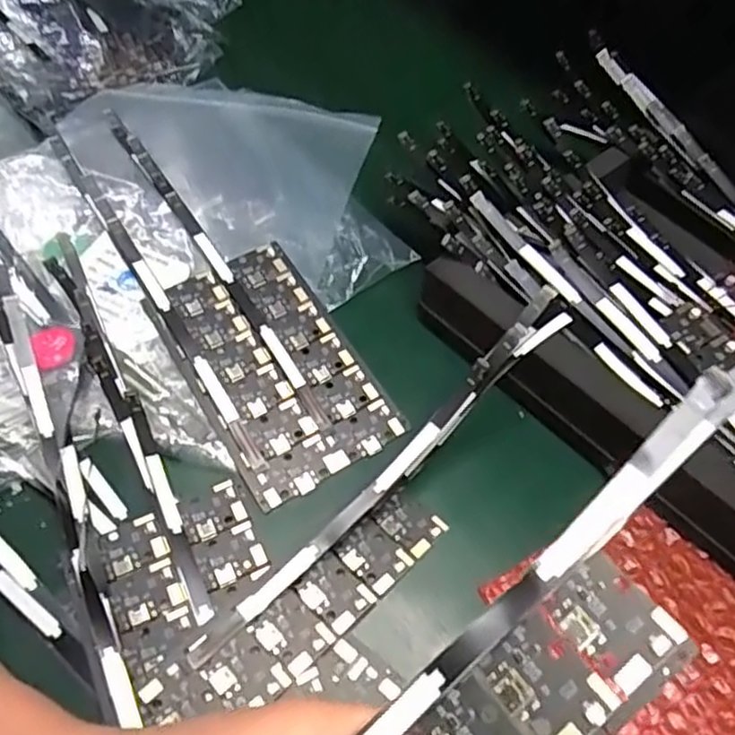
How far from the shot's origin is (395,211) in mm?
391

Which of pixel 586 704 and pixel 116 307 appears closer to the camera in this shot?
pixel 586 704

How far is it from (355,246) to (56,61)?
0.289m

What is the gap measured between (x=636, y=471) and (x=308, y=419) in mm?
177

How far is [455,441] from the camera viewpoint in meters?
0.321

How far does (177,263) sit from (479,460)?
191 mm

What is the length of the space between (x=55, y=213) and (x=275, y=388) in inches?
6.91

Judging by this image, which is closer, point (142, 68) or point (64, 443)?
point (64, 443)

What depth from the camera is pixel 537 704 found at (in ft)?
0.546

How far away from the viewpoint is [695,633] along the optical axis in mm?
269

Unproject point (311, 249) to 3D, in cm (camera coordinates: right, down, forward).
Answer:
(-3.1, -6.5, 38.5)

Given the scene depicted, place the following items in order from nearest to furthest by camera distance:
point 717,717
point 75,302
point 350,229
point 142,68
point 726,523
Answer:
point 717,717
point 726,523
point 75,302
point 350,229
point 142,68

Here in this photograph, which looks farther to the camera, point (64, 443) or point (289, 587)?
point (64, 443)

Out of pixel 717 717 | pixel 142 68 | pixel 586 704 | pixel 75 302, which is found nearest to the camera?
pixel 586 704

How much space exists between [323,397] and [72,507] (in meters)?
0.120

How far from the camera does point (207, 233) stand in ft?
1.270

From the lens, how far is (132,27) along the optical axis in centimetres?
53.6

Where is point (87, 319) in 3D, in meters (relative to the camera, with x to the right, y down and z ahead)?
(-0.137, -0.023, 0.340)

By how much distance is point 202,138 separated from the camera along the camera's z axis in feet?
1.451

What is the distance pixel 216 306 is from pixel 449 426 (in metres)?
0.139

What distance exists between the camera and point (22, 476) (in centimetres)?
31.4

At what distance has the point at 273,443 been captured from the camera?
32.1 cm

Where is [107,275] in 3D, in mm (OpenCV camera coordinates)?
(-139, -49, 371)
